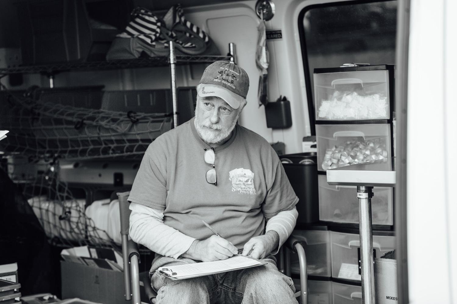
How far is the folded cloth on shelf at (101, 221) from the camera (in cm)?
358.6
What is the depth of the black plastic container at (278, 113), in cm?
368.8
